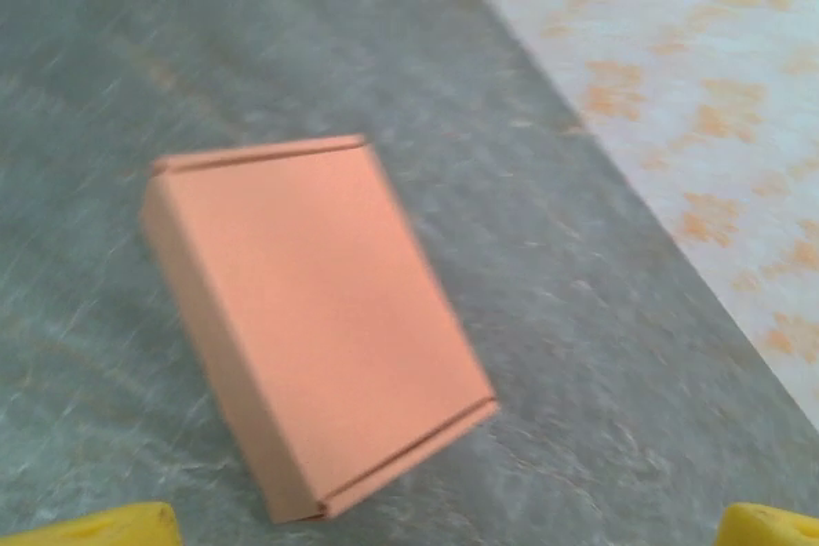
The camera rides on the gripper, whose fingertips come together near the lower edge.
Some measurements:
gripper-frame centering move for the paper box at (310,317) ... 0.06 m to the left / 0.02 m down
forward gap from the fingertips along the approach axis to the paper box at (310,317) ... 0.13 m
